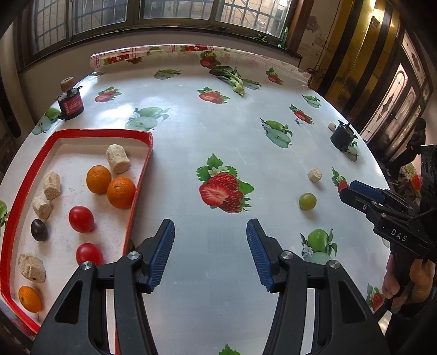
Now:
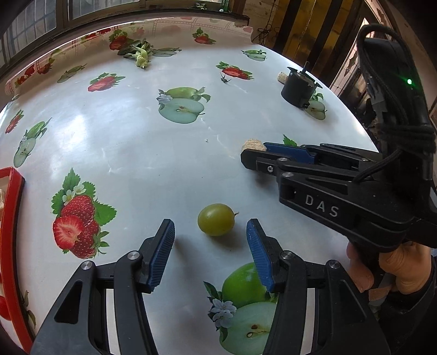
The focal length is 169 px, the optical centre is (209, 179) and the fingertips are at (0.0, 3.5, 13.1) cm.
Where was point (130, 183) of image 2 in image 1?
[262, 174]
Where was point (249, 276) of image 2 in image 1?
[318, 235]
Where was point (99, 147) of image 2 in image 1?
[233, 146]
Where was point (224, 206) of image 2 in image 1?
[312, 194]
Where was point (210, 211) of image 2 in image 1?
[305, 195]
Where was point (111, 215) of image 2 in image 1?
[251, 189]
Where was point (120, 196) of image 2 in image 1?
[256, 179]
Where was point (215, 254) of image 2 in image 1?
[304, 220]
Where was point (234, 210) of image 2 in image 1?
[316, 198]
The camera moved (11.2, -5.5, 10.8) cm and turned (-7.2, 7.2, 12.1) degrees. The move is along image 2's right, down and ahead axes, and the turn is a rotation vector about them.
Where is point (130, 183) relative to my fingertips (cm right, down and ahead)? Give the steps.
Same point in image 1: (262, 174)
Lens distortion: too large to triangulate
Estimated depth ≈ 14.3 cm
Right of the camera ≈ -7.3 cm
Down from the camera ≈ 0.4 cm
Offset = (right, down, depth) - fingertips = (-7.3, 0.4, 14.3) - (0.0, 3.5, 13.1) = (-7.3, -3.1, 1.2) cm
Between the fingers? no
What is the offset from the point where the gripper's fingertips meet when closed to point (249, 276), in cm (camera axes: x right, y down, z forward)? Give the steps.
Same point in image 1: (318, 235)
Lens distortion: large, but it mostly cancels out here
Without the rotation = (318, 235) rotated by (7.2, -7.2, -12.1) degrees = (294, 190)
Disparity in y = 190 - 276 = -86 px
Pixels from centre = 190 - 179 = 11 px
Depth = (focal length * move down - pixels from centre * move ahead) / disparity = (169 * (-5.5) - 11 * 10.8) / (-86) = (-929.5 - 118.8) / (-86) = -1048.3 / (-86) = 12.2 cm
Right of the camera ≈ 3.3 cm
Down from the camera ≈ 8.2 cm
Offset = (right, down, depth) - fingertips = (3.3, 8.2, 12.2) - (0.0, 3.5, 13.1) = (3.3, 4.7, -0.9) cm
Between the fingers? no
